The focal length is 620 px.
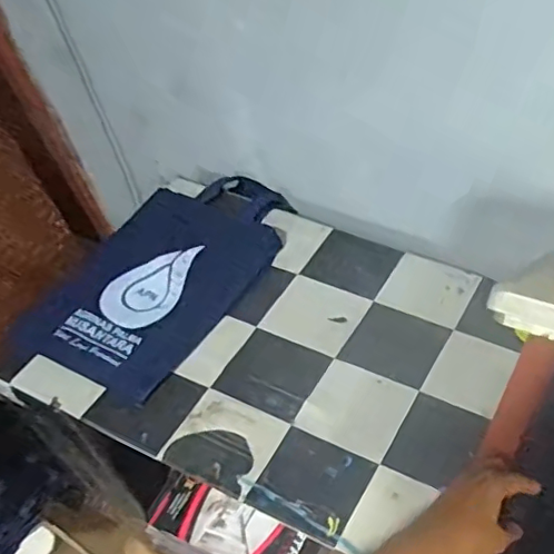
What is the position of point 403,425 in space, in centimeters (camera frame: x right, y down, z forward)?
(17.7, 20.7, 82.5)

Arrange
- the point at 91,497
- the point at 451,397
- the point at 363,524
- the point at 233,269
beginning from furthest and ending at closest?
1. the point at 91,497
2. the point at 233,269
3. the point at 451,397
4. the point at 363,524

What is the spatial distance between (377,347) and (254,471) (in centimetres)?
27.3

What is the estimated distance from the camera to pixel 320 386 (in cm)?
89.8

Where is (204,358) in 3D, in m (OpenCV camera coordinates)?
(-0.106, 0.128, 0.955)

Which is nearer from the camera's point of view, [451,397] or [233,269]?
[451,397]

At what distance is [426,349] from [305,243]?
0.308m

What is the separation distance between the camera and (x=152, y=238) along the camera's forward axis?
1.166 metres

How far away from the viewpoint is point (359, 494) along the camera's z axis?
2.525 ft

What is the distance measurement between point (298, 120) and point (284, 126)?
0.103ft

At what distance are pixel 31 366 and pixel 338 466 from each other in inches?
20.42

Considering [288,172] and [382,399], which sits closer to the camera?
[382,399]

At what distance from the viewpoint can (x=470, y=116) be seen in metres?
1.110

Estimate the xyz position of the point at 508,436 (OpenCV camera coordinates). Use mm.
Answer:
(256, 176, 636)

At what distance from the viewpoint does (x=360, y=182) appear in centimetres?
129.9

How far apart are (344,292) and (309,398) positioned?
0.691 ft

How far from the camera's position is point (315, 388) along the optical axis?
2.940ft

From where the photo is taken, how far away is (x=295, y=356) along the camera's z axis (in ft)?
3.068

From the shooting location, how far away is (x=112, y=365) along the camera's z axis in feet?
3.266

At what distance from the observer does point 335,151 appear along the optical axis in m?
1.292

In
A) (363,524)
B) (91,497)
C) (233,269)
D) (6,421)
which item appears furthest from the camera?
(91,497)

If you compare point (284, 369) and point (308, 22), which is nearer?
point (284, 369)

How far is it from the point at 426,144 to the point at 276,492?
72.4cm
